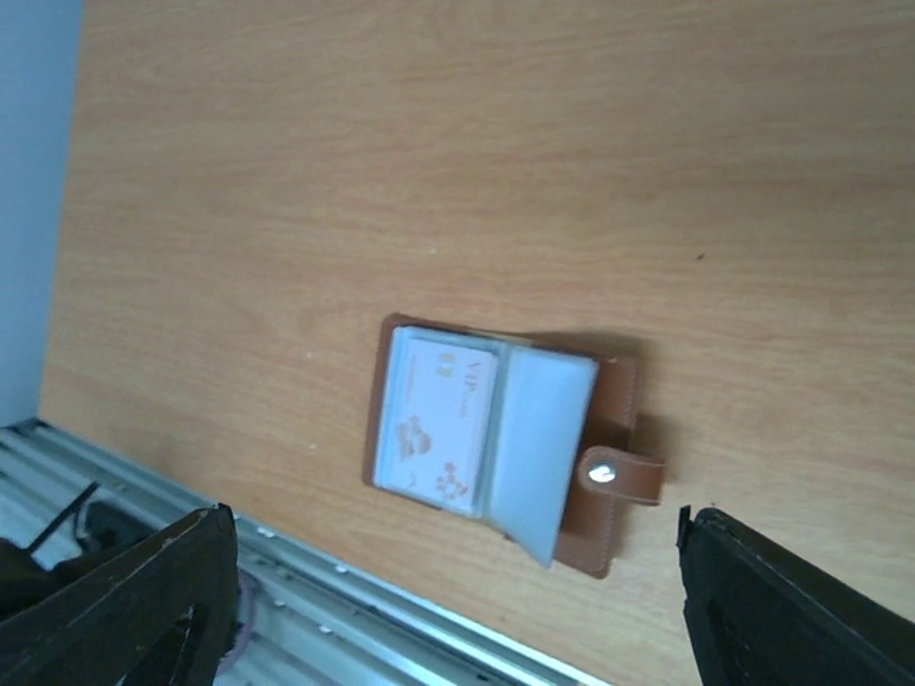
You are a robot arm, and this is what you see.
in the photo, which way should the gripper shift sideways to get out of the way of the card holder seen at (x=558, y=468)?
left
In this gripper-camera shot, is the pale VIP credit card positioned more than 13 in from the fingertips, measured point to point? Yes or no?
No.
